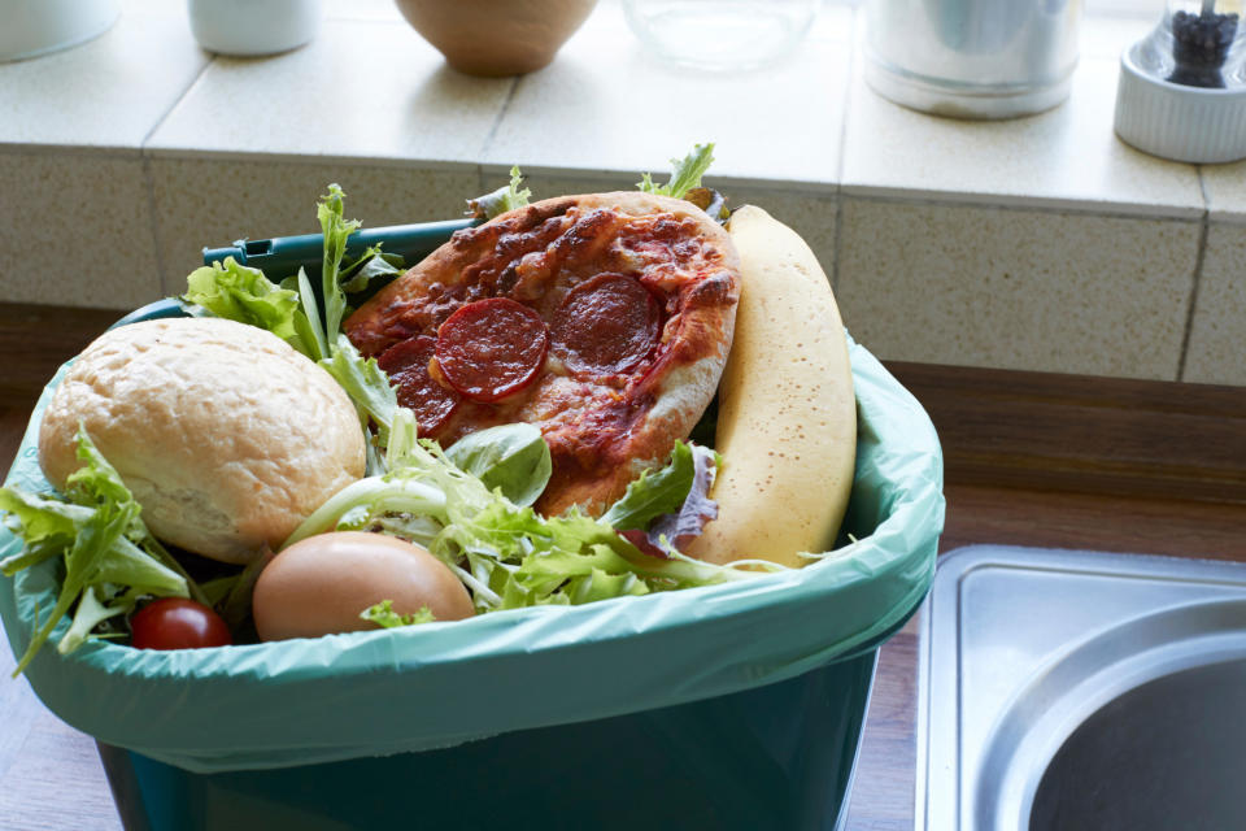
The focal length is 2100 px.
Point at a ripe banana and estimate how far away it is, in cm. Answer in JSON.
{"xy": [780, 405], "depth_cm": 67.6}
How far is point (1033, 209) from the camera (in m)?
0.94
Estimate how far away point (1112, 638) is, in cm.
83.7
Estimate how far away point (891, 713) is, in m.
0.80
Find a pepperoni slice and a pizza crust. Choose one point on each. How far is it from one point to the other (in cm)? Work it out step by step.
Pepperoni slice: pixel (606, 325), depth ≈ 70.8 cm
Pizza crust: pixel (540, 281), depth ≈ 71.9 cm
Gap in the image plane ≈ 2.8 cm
Depth gap = 71.9 − 70.8 = 1.1 cm
Straight-line distance = √(gap in the image plane² + depth gap²) = √(2.8² + 1.1²) = 3.0 cm
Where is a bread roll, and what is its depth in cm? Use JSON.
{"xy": [208, 430], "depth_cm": 61.7}
